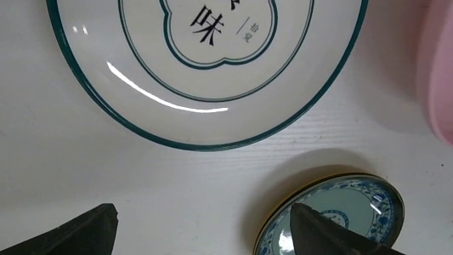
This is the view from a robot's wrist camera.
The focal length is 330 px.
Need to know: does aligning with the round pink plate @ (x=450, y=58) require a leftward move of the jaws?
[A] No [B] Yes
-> [A] No
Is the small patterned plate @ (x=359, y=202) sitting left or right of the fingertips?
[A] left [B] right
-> [B] right
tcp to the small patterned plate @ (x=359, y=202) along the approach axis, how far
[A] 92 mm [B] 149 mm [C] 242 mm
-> [A] 92 mm
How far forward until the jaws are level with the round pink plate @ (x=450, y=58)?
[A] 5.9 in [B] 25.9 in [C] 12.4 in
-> [A] 5.9 in
